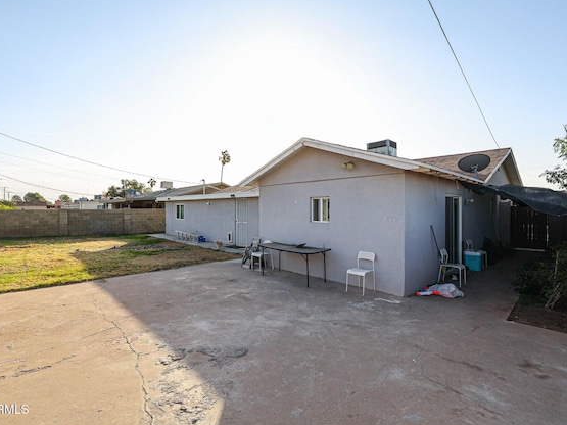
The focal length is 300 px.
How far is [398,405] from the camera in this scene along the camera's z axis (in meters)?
2.67

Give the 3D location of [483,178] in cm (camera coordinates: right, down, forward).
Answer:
(581, -99, 869)

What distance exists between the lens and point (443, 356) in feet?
11.8

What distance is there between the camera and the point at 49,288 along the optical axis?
673 cm

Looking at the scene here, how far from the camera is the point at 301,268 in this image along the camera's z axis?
8.27m

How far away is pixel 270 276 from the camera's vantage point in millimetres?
8023

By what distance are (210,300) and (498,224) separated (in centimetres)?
1223

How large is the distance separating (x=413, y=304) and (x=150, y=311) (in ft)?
15.6

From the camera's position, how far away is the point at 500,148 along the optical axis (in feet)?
37.2

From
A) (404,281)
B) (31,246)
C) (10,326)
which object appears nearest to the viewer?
(10,326)

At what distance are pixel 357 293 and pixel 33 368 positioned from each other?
5.29m

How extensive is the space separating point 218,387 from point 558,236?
14.1m

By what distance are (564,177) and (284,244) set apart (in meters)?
16.5

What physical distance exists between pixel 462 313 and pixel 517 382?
2.22 metres

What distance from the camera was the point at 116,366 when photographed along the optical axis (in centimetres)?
333

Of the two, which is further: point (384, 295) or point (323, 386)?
point (384, 295)

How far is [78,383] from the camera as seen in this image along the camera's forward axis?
298cm

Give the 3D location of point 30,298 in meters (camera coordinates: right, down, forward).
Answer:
(-5.03, 1.71, 5.92)

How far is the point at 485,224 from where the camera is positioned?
35.0 feet

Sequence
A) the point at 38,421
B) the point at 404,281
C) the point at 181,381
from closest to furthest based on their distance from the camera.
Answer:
1. the point at 38,421
2. the point at 181,381
3. the point at 404,281

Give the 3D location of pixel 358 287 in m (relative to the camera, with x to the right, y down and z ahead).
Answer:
(1.70, 1.71, 6.81)

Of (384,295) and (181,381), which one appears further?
(384,295)

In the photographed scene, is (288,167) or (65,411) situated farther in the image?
(288,167)
